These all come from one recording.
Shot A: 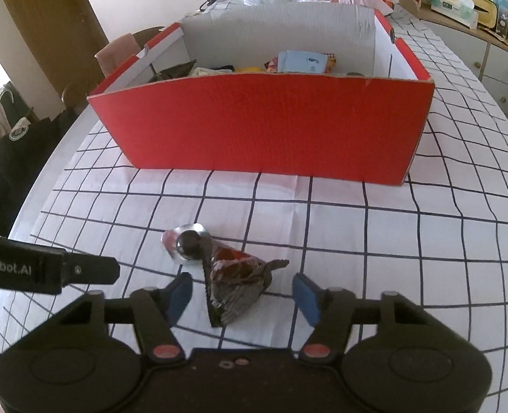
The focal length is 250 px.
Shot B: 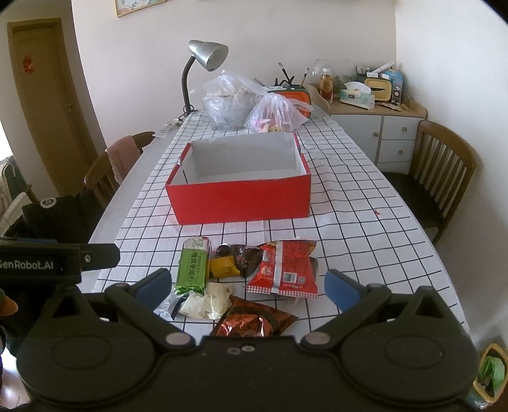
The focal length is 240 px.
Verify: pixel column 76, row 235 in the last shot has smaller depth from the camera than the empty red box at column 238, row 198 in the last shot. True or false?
False.
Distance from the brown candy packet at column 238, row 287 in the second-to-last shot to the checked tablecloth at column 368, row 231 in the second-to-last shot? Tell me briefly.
Estimated: 111 millimeters.
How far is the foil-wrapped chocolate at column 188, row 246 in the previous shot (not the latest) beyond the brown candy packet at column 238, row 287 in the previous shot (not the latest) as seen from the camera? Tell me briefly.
59 millimeters, approximately.
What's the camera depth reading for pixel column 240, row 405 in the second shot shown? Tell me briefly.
Estimated at 36 millimeters.
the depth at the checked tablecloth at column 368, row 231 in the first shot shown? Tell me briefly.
181 millimeters from the camera.
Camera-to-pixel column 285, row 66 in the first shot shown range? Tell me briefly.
Pixel column 285, row 66 in the first shot shown sits about 243 millimeters away.
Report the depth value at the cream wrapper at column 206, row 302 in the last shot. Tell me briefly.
That's 322 millimeters.
